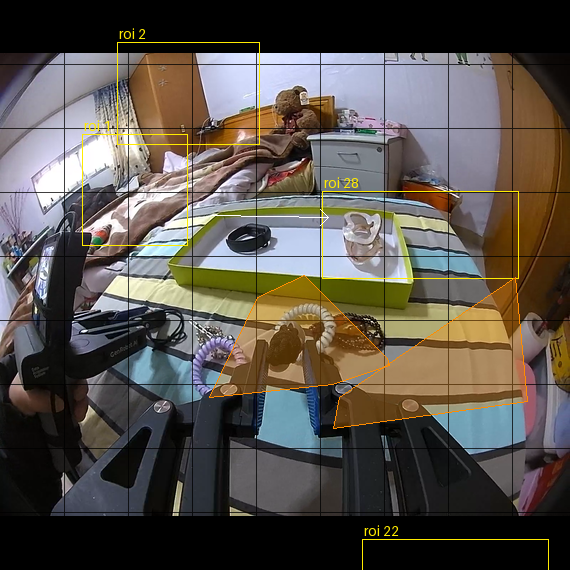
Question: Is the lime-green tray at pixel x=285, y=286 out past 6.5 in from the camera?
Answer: Yep

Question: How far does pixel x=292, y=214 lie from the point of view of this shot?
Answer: 12.4 in

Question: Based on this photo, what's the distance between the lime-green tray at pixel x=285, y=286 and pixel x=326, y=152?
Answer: 38.0 in

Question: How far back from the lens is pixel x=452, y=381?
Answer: 5.0 in

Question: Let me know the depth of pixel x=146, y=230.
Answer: 23.0 in

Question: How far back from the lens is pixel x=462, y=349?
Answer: 5.6 in

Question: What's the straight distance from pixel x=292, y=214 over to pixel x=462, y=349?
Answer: 11.1 in

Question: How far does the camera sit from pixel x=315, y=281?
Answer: 7.6 in

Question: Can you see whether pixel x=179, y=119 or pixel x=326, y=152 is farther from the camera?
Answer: Pixel x=179, y=119

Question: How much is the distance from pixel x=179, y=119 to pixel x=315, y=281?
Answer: 93.4 in

